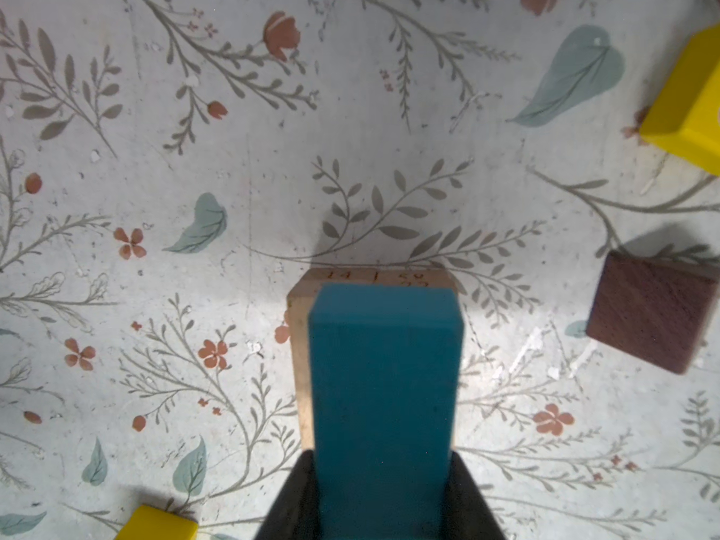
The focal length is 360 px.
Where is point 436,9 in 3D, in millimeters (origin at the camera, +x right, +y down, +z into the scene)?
(23, -73, 105)

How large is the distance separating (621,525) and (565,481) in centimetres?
3.3

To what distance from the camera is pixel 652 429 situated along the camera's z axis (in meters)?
0.133

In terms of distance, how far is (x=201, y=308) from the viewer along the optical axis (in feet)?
0.470

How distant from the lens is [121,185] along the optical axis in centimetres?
13.3

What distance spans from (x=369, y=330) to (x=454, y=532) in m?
0.046

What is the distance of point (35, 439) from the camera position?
0.567 ft

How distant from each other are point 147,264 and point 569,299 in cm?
15.5

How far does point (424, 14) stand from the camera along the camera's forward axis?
0.106 meters

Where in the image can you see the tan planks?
(301, 354)

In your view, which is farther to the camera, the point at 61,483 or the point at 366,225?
the point at 61,483

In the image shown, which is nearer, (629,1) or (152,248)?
(629,1)

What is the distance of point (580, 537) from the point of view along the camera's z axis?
15.0 cm

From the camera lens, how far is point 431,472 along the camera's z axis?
77 mm

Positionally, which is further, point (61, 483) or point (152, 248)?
point (61, 483)

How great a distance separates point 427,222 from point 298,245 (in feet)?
0.152

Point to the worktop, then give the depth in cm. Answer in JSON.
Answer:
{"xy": [219, 120], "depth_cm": 12.3}

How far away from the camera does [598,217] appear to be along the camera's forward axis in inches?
4.51

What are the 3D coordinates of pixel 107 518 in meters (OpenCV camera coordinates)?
(-0.121, 0.112, 0.182)
